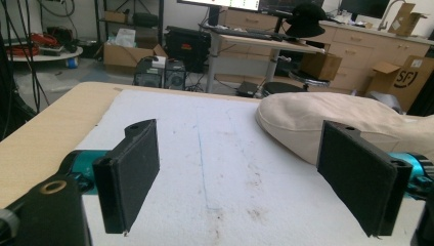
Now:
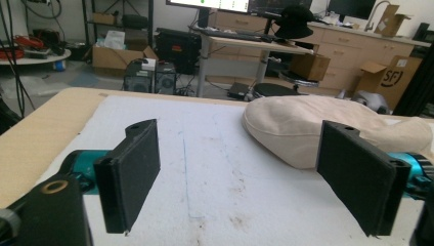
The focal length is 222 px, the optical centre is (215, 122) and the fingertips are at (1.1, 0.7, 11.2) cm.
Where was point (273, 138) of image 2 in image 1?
[289, 134]
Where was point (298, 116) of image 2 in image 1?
[315, 111]
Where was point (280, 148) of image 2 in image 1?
[296, 143]
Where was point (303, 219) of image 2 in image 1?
[321, 214]
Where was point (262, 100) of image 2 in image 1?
[276, 96]
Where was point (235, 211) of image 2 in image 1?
[253, 204]
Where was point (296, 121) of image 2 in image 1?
[313, 116]
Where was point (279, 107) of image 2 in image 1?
[295, 102]
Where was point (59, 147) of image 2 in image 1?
[78, 137]
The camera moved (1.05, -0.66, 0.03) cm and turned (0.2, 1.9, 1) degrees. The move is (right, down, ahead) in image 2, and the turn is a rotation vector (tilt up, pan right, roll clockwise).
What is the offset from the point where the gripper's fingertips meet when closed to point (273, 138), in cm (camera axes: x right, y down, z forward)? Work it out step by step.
Same point in image 1: (289, 134)
Lens distortion: small
With the camera's turn undone = (289, 134) rotated by (-0.2, -1.9, -1) degrees = (281, 133)
Parallax in x = 281 - 273 = 8 px, too small to triangulate
Depth by eye ≈ 27.6 cm
Right of the camera = (x - centre x) * depth / focal length = (273 - 215) * 27.6 / 222 = 7.2 cm
Down from the camera = (y - centre y) * depth / focal length = (138 - 122) * 27.6 / 222 = 2.0 cm
Offset = (right, down, depth) - fingertips = (7.2, 2.0, 27.6) - (1.1, 0.7, 11.2) = (6.1, 1.3, 16.4) cm
Would the fingertips close on that exact spot? no
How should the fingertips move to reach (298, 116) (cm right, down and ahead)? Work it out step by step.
Same point in image 1: (315, 111)
Lens distortion: small
With the camera's turn undone = (315, 111) rotated by (-0.2, -1.9, -1) degrees = (306, 110)
Parallax in x = 306 - 298 = 8 px, too small to triangulate
Depth by eye ≈ 27.1 cm
Right of the camera = (x - centre x) * depth / focal length = (298 - 215) * 27.1 / 222 = 10.1 cm
Down from the camera = (y - centre y) * depth / focal length = (116 - 122) * 27.1 / 222 = -0.7 cm
Offset = (right, down, depth) - fingertips = (10.1, -0.7, 27.1) - (1.1, 0.7, 11.2) = (9.0, -1.4, 15.9) cm
Would the fingertips close on that exact spot? no
